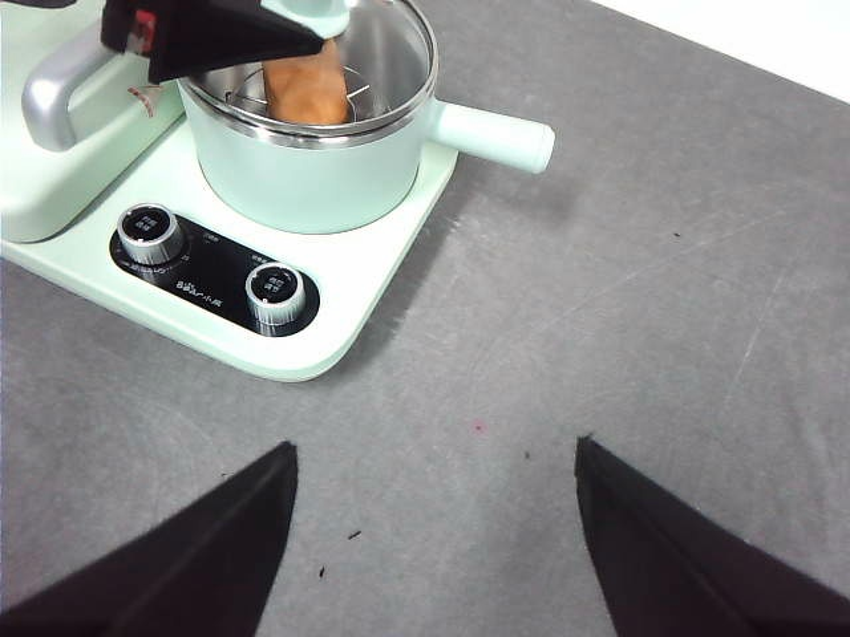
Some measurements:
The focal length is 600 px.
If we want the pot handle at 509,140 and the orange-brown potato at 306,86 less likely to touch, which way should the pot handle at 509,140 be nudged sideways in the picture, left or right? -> right
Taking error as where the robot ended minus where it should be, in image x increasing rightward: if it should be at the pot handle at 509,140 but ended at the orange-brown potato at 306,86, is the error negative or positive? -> negative
